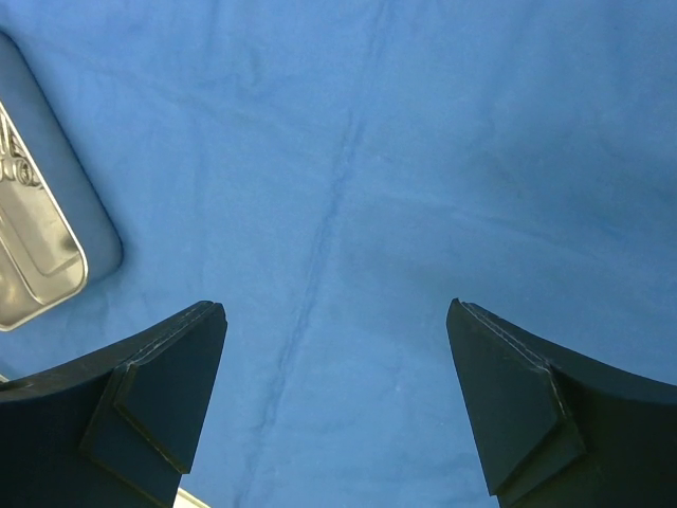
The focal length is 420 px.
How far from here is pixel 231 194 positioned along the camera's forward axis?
307mm

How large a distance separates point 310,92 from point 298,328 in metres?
0.169

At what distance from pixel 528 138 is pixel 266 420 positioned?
0.293 meters

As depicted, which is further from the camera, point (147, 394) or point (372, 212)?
point (372, 212)

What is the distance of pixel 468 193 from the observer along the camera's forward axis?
0.252 metres

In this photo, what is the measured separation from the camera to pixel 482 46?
0.229 metres

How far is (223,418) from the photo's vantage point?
37.0 centimetres

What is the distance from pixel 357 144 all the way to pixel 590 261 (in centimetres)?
15.6

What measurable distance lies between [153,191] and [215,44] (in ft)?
0.401

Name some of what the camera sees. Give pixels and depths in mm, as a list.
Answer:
- tray [31,265]: 405 mm

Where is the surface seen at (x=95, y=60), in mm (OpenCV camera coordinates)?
(-185, -148, 317)

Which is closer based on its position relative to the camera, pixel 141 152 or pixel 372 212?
pixel 372 212

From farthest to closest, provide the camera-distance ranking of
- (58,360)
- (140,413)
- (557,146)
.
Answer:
(58,360)
(557,146)
(140,413)

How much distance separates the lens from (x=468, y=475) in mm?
300

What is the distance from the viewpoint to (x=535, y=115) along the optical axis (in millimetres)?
229

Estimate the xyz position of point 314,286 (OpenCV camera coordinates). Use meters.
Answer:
(-0.016, 0.024, 0.304)

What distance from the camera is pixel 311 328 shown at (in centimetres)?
31.4

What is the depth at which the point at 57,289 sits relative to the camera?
0.400m
